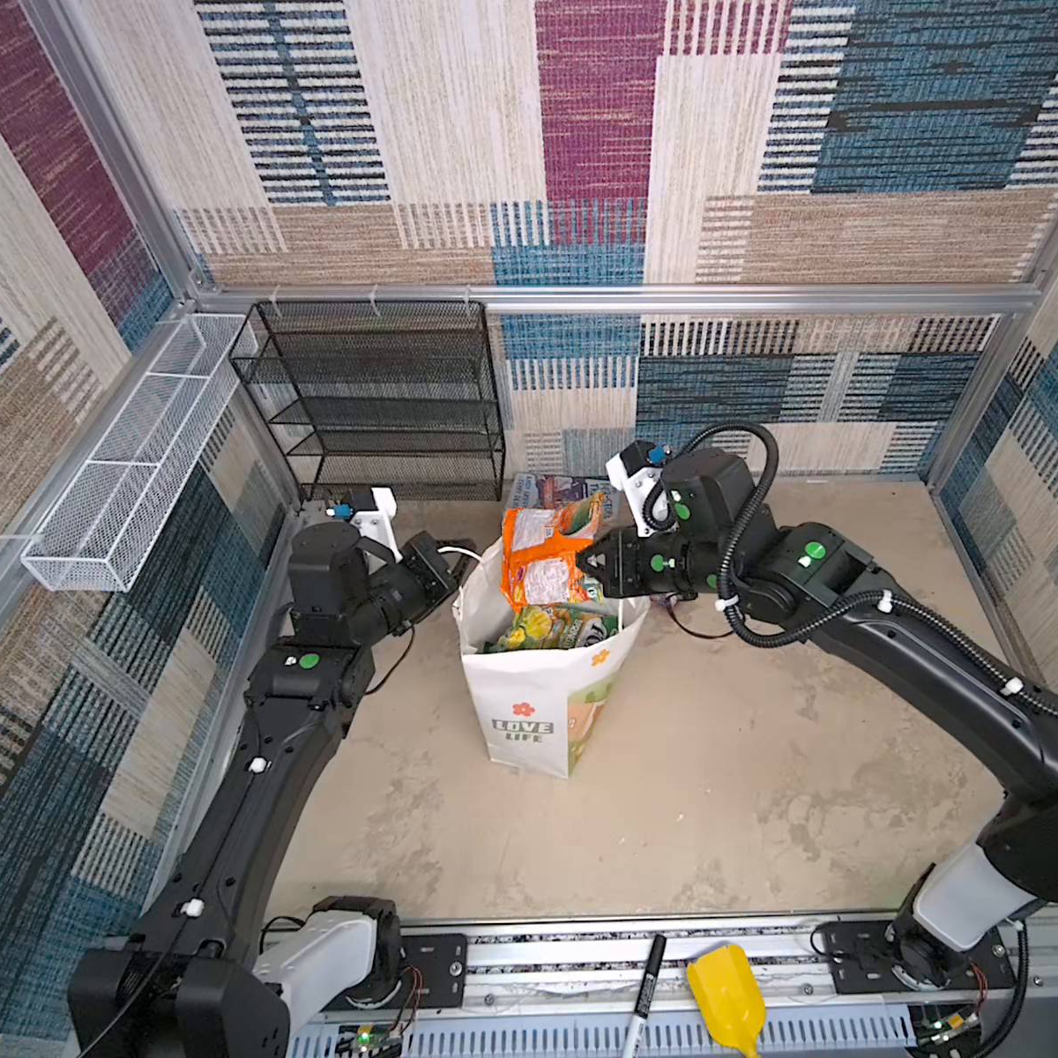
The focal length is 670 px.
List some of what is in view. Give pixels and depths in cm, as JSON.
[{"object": "yellow plastic scoop", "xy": [727, 987], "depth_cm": 73.3}, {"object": "black wire shelf rack", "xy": [336, 373], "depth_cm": 107.2}, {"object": "white wire mesh basket", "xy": [172, 402], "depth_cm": 86.1}]
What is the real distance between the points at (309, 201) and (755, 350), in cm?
68.2
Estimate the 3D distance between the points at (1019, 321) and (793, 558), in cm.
78.8
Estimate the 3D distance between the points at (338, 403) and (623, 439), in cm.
49.5
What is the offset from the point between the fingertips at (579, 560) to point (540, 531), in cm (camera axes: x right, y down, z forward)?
-4.5, -3.2, 3.7
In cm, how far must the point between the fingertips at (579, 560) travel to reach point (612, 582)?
10.4
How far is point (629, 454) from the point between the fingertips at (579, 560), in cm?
13.1
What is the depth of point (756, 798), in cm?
87.1
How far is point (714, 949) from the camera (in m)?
0.760
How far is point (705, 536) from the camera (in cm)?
55.0
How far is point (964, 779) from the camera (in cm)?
89.4
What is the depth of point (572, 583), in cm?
71.3
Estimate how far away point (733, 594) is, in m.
0.520
